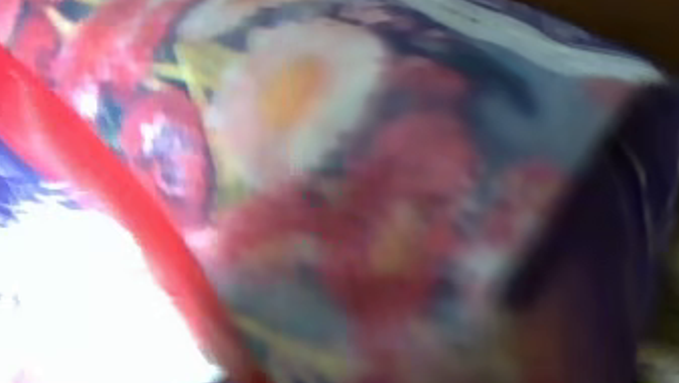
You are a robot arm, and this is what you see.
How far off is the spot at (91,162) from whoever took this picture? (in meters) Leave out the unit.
0.084

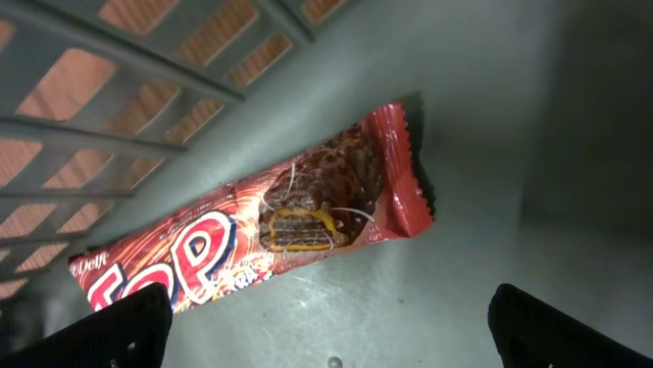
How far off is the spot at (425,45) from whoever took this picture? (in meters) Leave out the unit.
0.128

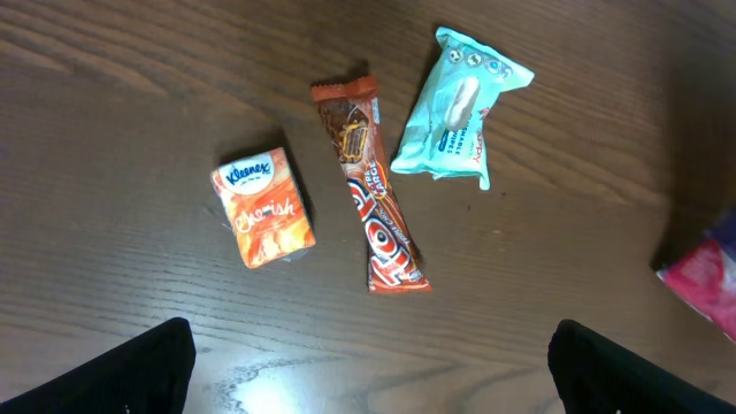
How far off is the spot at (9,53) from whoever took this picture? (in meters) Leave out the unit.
0.240

